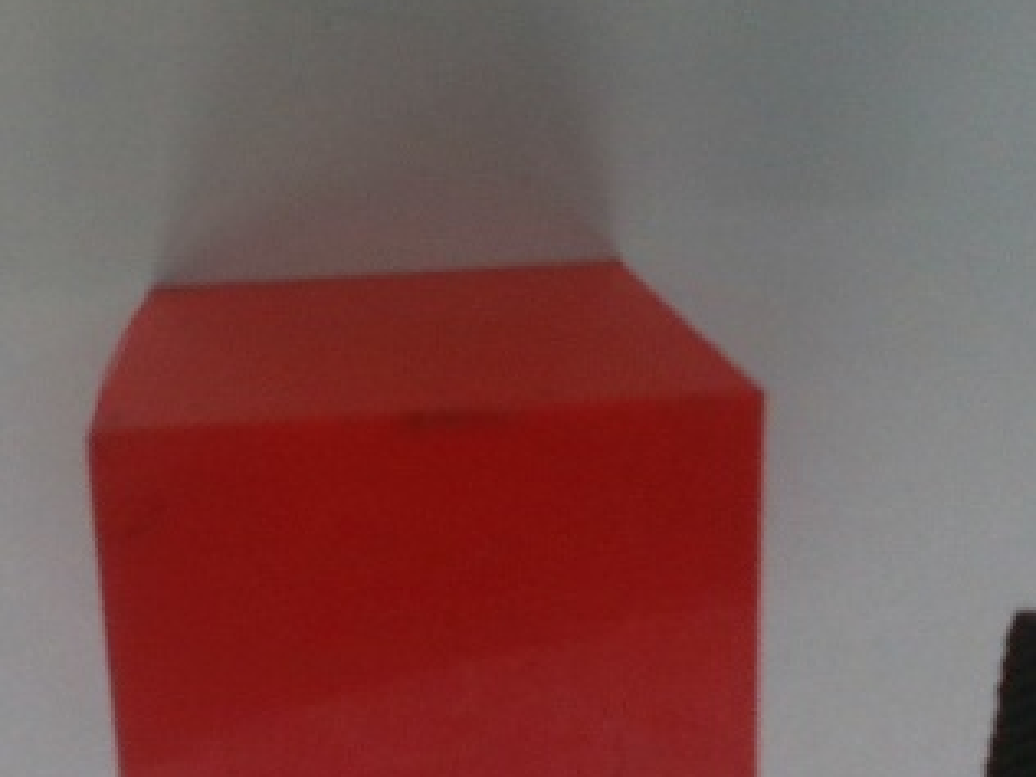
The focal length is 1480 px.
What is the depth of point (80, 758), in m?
0.168
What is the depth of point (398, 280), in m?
0.152
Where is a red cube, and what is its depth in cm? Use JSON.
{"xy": [431, 460], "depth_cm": 10.6}
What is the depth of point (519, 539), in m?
0.108
